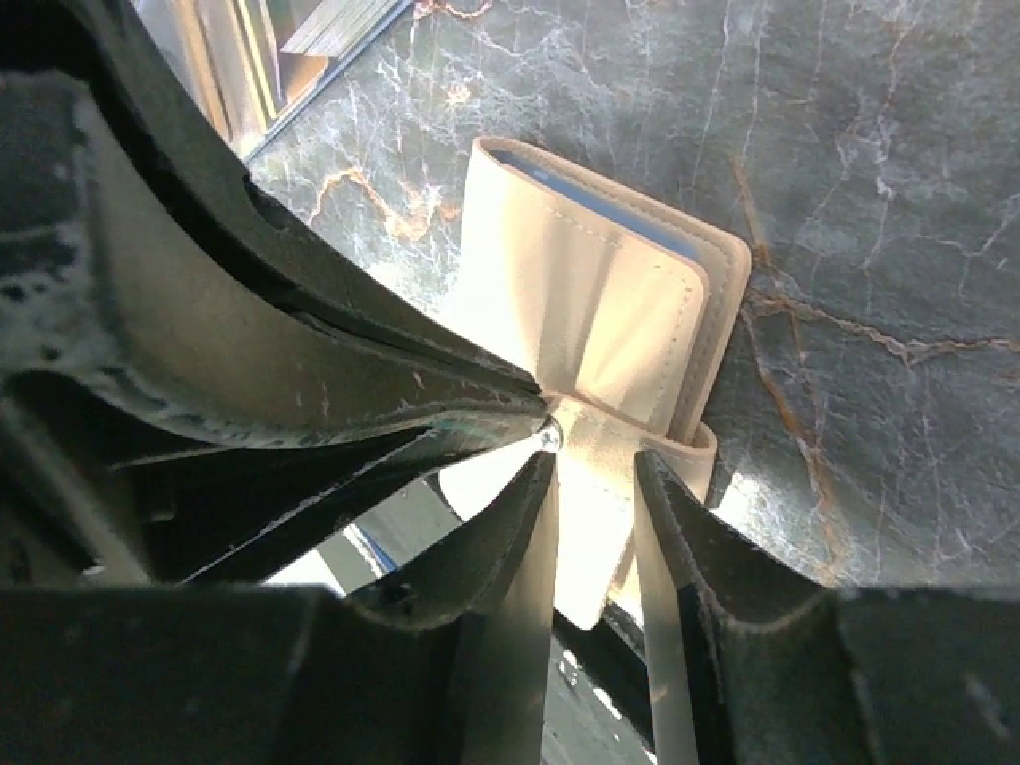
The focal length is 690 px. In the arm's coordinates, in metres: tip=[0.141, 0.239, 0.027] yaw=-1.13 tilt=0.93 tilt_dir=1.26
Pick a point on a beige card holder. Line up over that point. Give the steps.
Beige card holder: at (598, 287)
Spot straight below the gripper: (611, 458)
Offset right in the picture ≈ -0.005 m
Offset up in the picture ≈ 0.037 m
Picture right, in the arm's axes = (cos(yaw), sin(yaw)) = (cos(-1.13), sin(-1.13)) = (0.427, -0.904)
Picture up, in the arm's axes = (-sin(yaw), cos(yaw)) = (0.904, 0.427)
Move = offset right × picture right + offset up × picture up = -0.005 × (0.427, -0.904) + 0.037 × (0.904, 0.427) = (0.031, 0.020) m
New position = tip + move = (0.141, 0.239) + (0.031, 0.020) = (0.172, 0.259) m
Distance to move = √(0.031² + 0.020²) = 0.037 m
Lined up to begin with (within 0.02 m)? 0.037 ≥ 0.02, so no
